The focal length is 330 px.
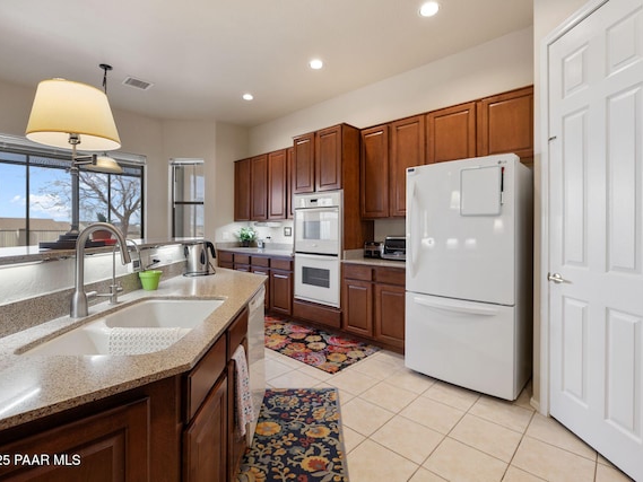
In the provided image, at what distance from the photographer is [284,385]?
2.51 metres

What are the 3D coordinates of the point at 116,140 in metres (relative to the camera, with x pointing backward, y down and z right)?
(-1.52, -0.46, -0.93)

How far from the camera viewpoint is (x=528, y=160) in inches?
108

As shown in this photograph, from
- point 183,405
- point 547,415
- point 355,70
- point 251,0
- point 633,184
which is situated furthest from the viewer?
point 355,70

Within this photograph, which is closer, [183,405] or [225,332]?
[183,405]

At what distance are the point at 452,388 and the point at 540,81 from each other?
2220 millimetres

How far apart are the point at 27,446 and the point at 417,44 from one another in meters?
3.65

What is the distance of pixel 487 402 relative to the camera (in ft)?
7.35

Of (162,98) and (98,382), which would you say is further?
(162,98)

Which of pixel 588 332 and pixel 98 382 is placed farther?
pixel 588 332

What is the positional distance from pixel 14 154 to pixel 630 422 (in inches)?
243

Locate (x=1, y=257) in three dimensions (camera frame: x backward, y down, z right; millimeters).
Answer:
(-1093, 55, -1037)

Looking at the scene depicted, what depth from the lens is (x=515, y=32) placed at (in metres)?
2.87

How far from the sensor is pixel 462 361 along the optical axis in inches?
92.8

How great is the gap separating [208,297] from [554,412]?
2175 millimetres

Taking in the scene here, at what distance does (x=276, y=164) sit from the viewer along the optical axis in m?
4.82

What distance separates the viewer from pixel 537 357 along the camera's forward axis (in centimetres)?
213

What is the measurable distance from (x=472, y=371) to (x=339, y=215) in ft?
6.40

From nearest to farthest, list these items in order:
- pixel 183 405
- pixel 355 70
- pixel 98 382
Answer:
pixel 98 382, pixel 183 405, pixel 355 70

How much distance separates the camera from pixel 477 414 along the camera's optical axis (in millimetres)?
2091

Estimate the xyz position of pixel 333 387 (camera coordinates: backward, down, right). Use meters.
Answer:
(-2.47, 1.11, 0.10)

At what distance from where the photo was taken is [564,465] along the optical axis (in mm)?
1628

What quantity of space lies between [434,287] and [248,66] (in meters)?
3.01
